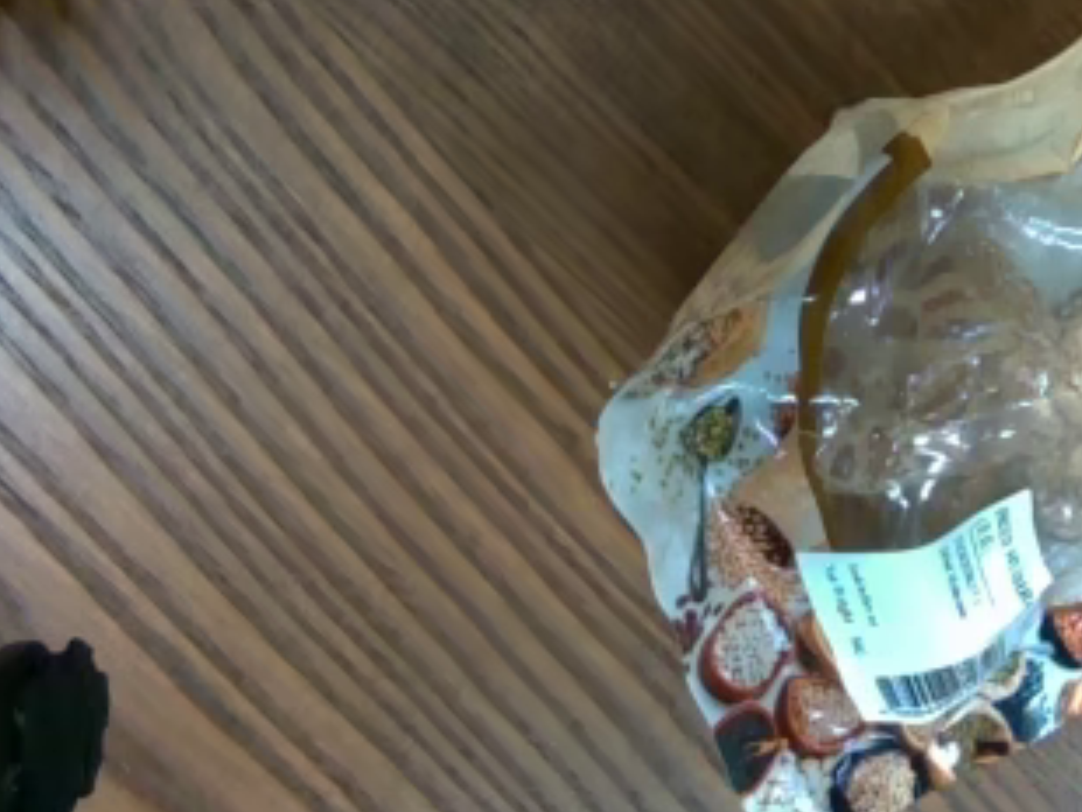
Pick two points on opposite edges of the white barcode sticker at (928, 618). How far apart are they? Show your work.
True span: about 3.6 cm
Endpoints: (832, 645), (1044, 587)
Span in the image = sqrt((1044 - 832)^2 + (645 - 587)^2) = 220 px
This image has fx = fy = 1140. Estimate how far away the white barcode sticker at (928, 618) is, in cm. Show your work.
Distance from the camera = focal length * true span / span in the image = 1140 * 3.6 / 220 = 18.7 cm
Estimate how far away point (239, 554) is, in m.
0.200
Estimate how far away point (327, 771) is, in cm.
21.1
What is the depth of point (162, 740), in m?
0.207
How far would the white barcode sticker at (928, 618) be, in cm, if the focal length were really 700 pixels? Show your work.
Distance from the camera = focal length * true span / span in the image = 700 * 3.6 / 220 = 11.5 cm
